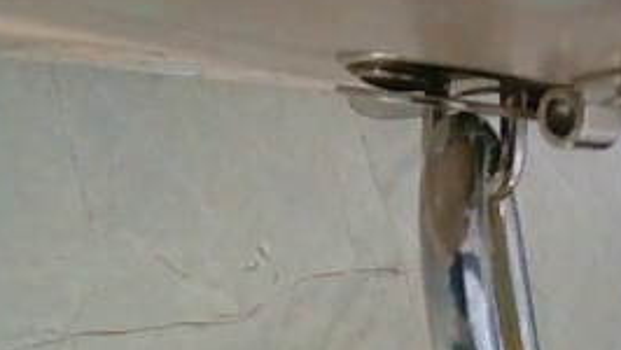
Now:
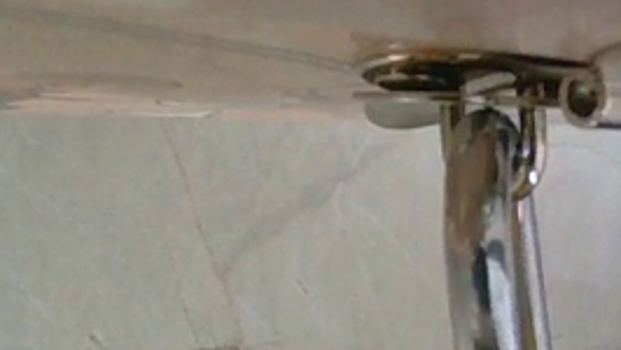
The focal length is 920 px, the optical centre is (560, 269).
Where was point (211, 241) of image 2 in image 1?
[374, 157]
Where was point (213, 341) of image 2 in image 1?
[374, 262]
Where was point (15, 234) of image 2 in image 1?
[189, 138]
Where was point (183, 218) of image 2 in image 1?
[348, 131]
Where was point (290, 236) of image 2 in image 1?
hidden
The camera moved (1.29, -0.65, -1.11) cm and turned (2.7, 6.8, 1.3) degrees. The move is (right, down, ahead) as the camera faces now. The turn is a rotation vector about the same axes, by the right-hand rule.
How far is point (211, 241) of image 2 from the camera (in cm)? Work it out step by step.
Match in image 1: (374, 157)
Lens distortion: small
With the camera's turn undone = (374, 157) rotated by (-2.7, -6.8, -1.3) degrees = (256, 204)
Disparity in x = 256 − 211 = 45 px
Pixels from centre = 256 − 560 = -304 px
Depth = (focal length × move right − pixels from centre × move ahead) ÷ disparity = (920 × 1.29 − (-304) × (-1.11)) ÷ 45 = (1186.8 − 337.44) ÷ 45 = 849.36 ÷ 45 = 18.9 cm
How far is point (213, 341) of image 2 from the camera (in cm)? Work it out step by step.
Match in image 1: (374, 262)
Lens distortion: small
With the camera's turn undone = (374, 262) rotated by (-2.7, -6.8, -1.3) degrees = (257, 312)
Disparity in x = 257 − 213 = 44 px
Pixels from centre = 257 − 560 = -303 px
Depth = (focal length × move right − pixels from centre × move ahead) ÷ disparity = (920 × 1.29 − (-303) × (-1.11)) ÷ 44 = (1186.8 − 336.33) ÷ 44 = 850.47 ÷ 44 = 19.3 cm
